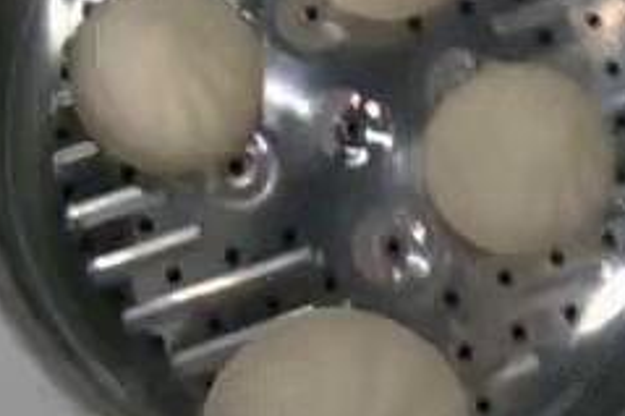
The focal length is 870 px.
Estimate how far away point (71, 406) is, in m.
0.48
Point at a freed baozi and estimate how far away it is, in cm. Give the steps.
Position in the image: (166, 51)
Opposite edges: (74, 77), (262, 77)
Apparent size = 262 - 74 = 188 px
Real size ≈ 6.7 cm
Distance = focal length · real size / apparent size = 870 · 6.7 / 188 = 31.0 cm
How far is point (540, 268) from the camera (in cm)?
34.2
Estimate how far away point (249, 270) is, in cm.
34.3
